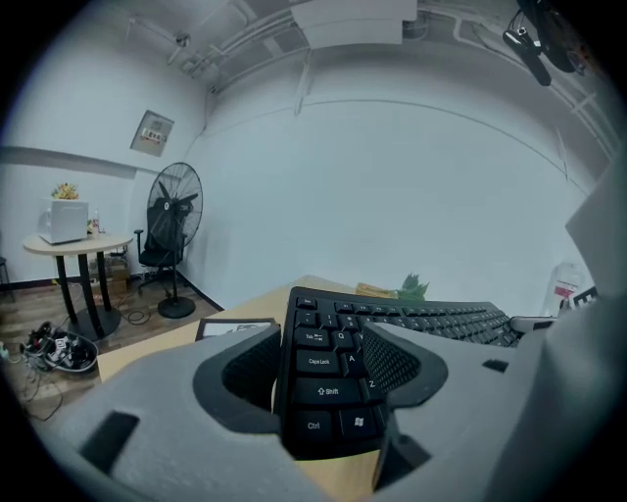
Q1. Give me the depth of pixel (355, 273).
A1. 88.7 cm.

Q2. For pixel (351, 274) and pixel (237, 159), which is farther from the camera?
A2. Pixel (237, 159).

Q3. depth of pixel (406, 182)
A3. 75.6 cm.

